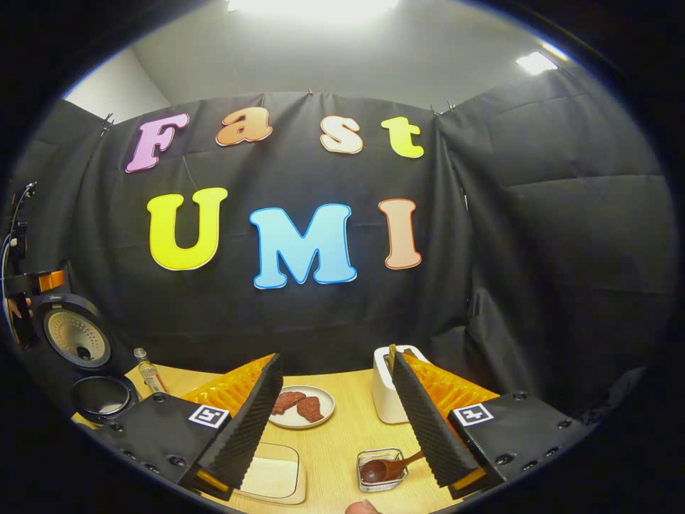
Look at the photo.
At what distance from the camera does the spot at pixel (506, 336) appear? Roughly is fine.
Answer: 68 centimeters
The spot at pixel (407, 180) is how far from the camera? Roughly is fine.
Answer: 93 centimeters
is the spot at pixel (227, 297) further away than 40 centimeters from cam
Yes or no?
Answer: Yes
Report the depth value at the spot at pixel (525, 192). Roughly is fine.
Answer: 61 centimeters
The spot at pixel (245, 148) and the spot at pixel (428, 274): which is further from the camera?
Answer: The spot at pixel (428, 274)
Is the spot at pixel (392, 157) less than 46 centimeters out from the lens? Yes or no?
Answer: No
